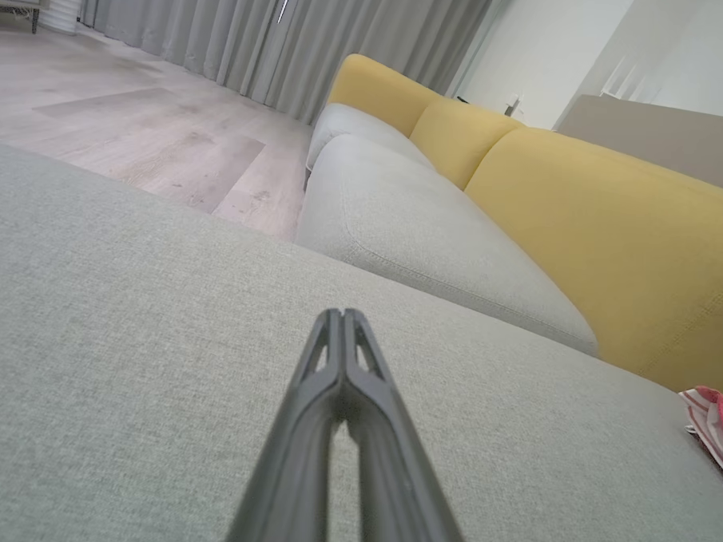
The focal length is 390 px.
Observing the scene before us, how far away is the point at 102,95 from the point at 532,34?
232.5 cm

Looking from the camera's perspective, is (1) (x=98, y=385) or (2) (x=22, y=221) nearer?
(1) (x=98, y=385)

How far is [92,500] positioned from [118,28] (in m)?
3.963

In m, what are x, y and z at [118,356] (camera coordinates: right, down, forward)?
(-0.121, 0.042, 0.184)

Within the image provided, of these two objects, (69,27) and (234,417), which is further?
(69,27)

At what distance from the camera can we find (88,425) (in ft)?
0.493

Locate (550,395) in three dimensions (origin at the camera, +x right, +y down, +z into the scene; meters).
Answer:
(0.166, 0.110, 0.346)

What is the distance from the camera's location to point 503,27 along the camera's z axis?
2.796 m

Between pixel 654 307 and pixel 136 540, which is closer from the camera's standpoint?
pixel 136 540

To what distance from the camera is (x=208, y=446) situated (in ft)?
0.545

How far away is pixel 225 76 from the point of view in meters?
3.252

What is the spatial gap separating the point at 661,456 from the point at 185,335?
16.15 inches

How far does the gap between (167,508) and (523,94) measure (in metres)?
2.467

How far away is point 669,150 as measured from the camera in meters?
1.224

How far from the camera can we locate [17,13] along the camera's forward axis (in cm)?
224.8

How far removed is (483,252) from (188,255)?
60.1cm

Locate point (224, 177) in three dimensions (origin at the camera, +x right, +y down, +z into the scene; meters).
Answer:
(-0.540, -0.367, 1.516)

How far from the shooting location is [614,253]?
0.863 meters

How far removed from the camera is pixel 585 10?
1908mm

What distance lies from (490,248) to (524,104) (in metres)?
1.670

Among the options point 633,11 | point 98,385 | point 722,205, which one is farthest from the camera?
point 633,11

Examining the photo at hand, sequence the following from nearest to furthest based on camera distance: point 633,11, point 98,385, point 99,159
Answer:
point 98,385
point 99,159
point 633,11

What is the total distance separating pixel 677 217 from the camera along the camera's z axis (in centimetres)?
77.6
